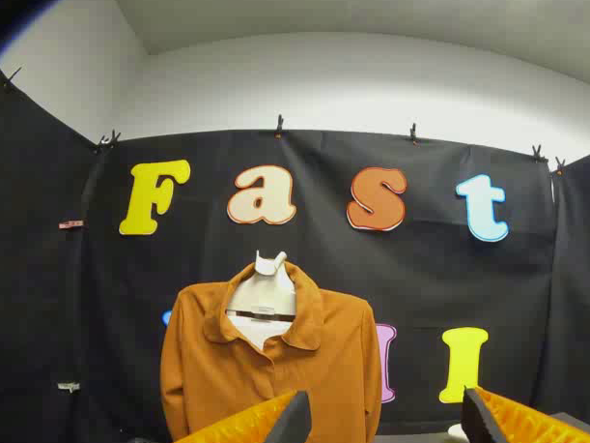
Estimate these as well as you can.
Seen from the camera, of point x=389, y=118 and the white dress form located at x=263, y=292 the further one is point x=389, y=118.
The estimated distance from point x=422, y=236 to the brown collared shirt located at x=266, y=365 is 71 cm.
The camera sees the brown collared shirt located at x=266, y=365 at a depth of 52 cm.
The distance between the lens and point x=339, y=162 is 108 cm.
